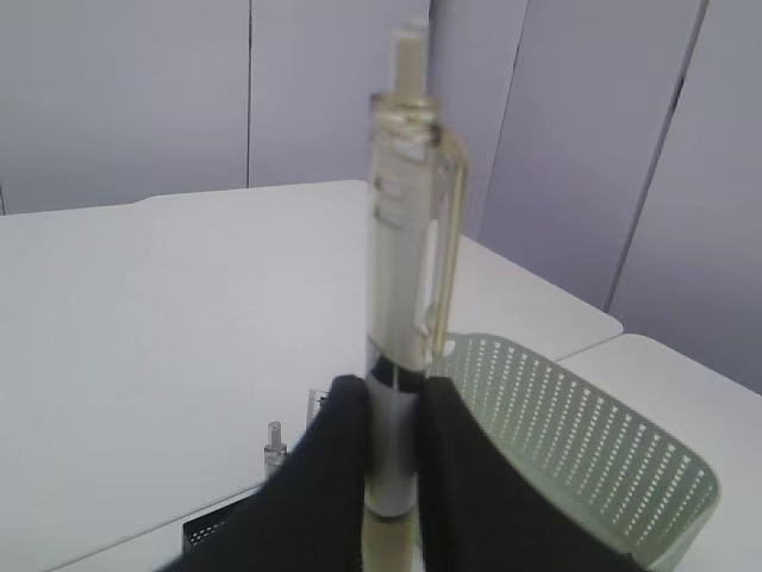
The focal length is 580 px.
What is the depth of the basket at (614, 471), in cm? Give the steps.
Actual size: about 20.6 cm
Edge pixels: (443, 357), (698, 530)
Apparent size = sqrt((698 - 443)^2 + (530 - 357)^2) = 308 px
Distance = focal length * actual size / apparent size = 580 * 20.6 / 308 = 38.8 cm
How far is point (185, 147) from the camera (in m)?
1.043
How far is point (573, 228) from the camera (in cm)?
101.2
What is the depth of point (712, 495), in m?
0.359
